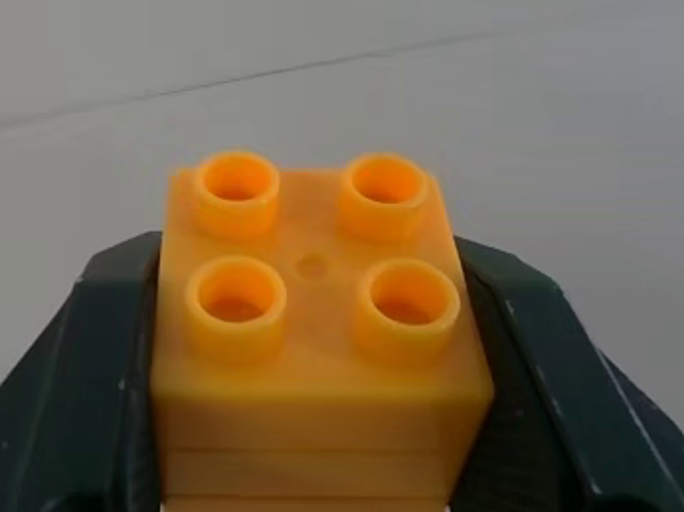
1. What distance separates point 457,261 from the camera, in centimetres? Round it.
8
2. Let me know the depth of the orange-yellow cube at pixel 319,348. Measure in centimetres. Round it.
7
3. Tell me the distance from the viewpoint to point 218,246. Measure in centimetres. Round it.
8
